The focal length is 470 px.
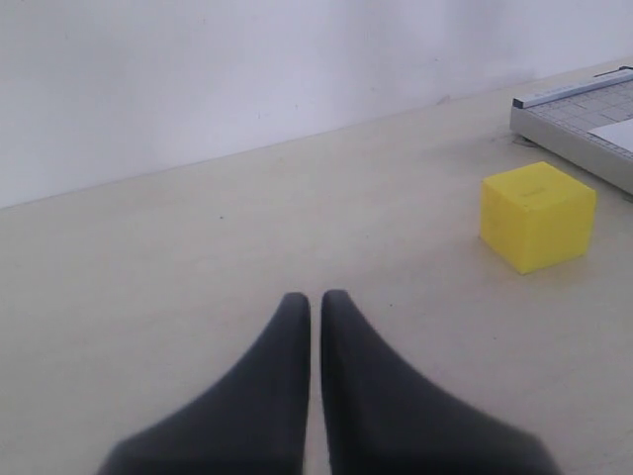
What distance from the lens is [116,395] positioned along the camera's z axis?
34.3 cm

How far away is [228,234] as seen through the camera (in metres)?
0.497

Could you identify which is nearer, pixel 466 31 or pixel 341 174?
pixel 341 174

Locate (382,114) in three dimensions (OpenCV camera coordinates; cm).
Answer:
(10.8, -15.1, 70.6)

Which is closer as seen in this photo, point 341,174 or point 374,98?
point 341,174

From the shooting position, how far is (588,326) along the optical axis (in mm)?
338

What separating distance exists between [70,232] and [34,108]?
0.546 ft

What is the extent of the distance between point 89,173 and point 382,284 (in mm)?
445

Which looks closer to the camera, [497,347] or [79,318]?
[497,347]

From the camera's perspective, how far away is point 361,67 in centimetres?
66.1

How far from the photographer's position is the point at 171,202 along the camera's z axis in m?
0.571

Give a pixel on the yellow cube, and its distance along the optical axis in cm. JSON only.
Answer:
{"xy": [537, 216], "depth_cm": 36.1}

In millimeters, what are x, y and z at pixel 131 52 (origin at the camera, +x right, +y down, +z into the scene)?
(-215, -196, 578)

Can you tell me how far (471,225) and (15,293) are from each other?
0.439 metres

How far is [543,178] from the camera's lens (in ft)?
1.287

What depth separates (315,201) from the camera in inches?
20.84

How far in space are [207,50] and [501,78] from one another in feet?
1.438

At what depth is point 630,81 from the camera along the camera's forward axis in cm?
58.9
